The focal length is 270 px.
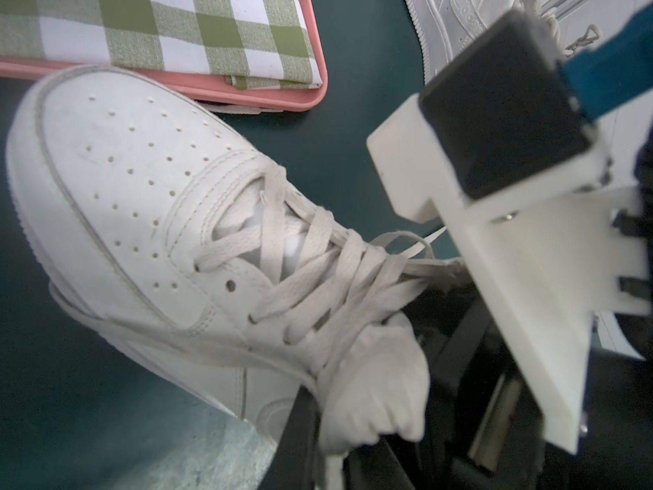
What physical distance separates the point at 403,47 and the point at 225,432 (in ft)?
1.179

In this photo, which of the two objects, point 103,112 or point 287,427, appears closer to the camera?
point 287,427

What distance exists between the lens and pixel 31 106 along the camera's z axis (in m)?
0.099

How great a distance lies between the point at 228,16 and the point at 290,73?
0.048m

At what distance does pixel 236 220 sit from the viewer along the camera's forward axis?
10.3cm

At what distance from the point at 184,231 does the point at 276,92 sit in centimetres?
12.6

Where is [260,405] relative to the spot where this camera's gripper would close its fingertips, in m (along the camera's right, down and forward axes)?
(-0.028, 0.009, 0.010)

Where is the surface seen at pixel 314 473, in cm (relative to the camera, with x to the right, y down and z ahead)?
(-0.3, 5.4, 7.0)

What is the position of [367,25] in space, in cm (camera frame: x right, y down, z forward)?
(4.2, -20.7, 27.1)

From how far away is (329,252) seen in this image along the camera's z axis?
0.101m

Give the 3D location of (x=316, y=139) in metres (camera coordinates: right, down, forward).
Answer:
(-0.007, -0.076, 0.211)

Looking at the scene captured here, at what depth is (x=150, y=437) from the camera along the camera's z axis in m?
0.131

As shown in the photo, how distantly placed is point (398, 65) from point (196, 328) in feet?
0.998

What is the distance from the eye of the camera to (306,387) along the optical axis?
0.086m

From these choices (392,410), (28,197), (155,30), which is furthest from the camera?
(155,30)

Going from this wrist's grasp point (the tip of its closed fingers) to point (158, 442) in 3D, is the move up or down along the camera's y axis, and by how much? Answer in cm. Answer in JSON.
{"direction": "down", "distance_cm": 3.8}

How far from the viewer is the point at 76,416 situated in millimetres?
119

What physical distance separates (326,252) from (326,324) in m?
0.025

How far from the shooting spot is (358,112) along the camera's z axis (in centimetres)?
24.1

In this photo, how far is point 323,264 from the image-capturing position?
9.8cm

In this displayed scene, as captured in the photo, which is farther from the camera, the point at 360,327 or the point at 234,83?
the point at 234,83

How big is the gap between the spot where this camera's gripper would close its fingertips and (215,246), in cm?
6.4

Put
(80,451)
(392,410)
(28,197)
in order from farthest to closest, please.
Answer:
1. (80,451)
2. (28,197)
3. (392,410)

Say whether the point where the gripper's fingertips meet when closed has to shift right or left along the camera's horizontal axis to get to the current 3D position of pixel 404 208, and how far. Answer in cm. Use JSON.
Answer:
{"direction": "right", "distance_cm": 1.8}

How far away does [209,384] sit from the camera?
110 millimetres

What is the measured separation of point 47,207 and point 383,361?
12.0 centimetres

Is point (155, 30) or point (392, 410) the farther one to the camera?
point (155, 30)
